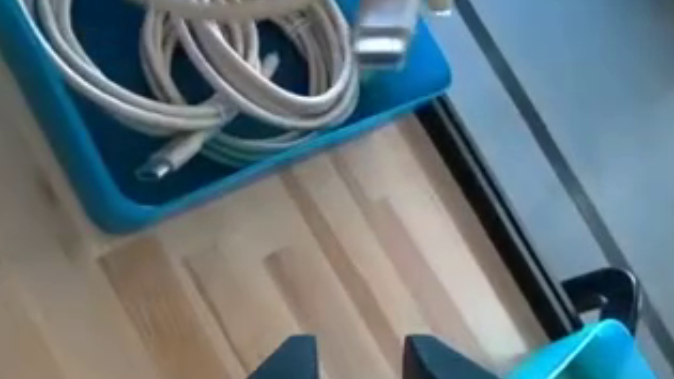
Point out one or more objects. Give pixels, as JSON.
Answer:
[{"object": "coils", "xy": [185, 50]}]

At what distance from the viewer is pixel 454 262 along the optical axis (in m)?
0.512

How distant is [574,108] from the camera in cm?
213.8

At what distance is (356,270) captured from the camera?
46.4 cm

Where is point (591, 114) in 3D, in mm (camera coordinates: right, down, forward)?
(771, -223, 2169)

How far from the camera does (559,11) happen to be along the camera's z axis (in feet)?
7.493

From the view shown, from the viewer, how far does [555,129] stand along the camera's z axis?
80.64 inches

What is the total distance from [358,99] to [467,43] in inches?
61.10

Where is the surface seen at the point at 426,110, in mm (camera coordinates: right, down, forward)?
(68, -59, 539)

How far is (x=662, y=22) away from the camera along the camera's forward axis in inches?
102.26

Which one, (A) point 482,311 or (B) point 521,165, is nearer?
(A) point 482,311

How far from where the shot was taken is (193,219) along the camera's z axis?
41.5 centimetres

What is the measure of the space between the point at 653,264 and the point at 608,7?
36.26 inches

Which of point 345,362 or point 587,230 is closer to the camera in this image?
point 345,362

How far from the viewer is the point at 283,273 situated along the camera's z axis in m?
0.433

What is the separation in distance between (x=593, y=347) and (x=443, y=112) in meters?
0.203

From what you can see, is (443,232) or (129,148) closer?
(129,148)
